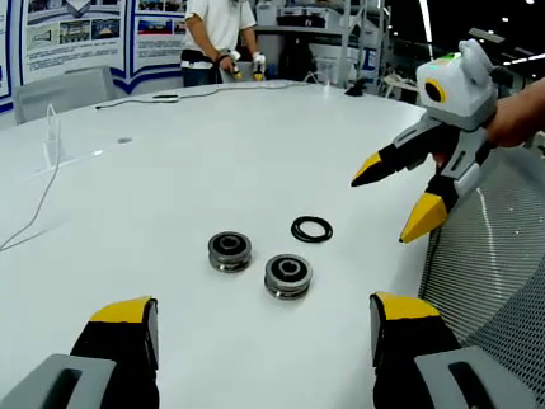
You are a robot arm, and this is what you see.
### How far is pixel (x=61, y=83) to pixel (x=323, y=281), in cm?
~114.7 centimetres

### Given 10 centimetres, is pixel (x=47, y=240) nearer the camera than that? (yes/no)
no

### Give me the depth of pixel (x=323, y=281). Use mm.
~249 millimetres

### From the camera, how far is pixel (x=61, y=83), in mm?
~745 millimetres

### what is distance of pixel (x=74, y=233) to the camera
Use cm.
~25.8 centimetres

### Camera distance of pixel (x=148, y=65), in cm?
~204.0 centimetres

